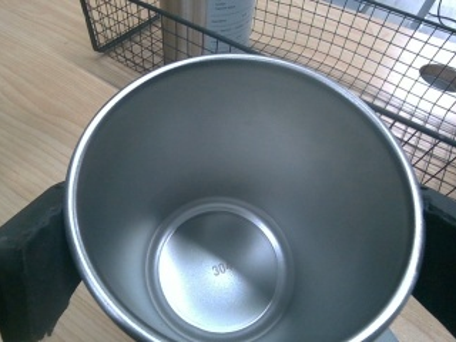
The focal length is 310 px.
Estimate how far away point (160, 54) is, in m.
0.341
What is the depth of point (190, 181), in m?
0.114
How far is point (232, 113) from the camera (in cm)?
9.7
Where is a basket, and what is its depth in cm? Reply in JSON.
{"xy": [425, 71], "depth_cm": 34.8}
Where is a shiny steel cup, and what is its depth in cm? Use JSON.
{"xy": [244, 210], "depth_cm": 12.4}
